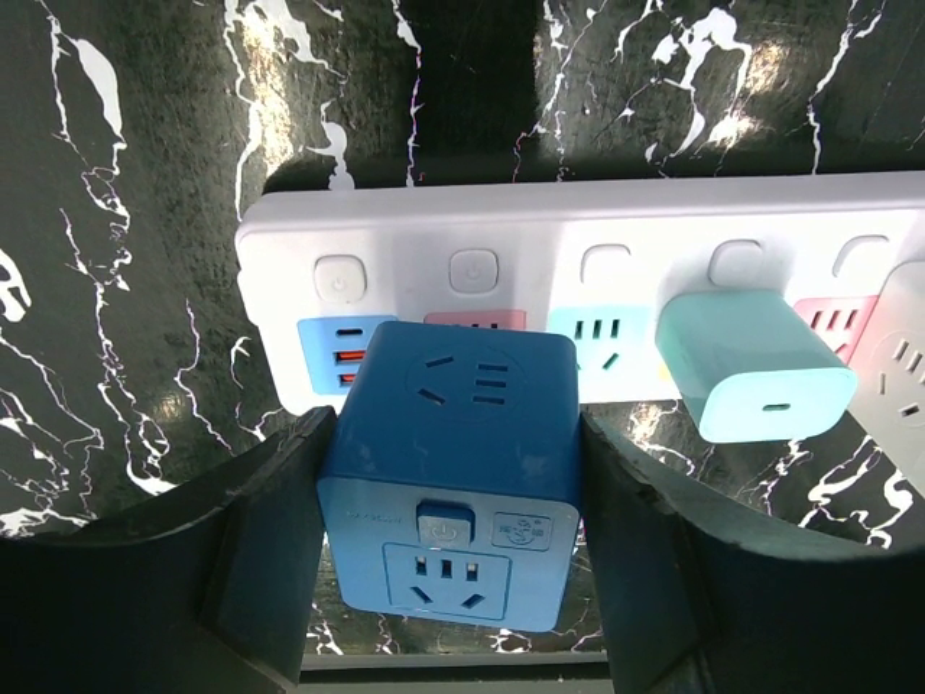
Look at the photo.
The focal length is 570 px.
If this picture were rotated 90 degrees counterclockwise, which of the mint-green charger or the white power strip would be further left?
the white power strip
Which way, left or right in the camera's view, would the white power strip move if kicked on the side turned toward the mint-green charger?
left
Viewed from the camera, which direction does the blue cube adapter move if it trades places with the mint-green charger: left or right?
right
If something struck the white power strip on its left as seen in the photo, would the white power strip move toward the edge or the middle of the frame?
the edge
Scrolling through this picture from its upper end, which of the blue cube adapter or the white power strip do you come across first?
the white power strip
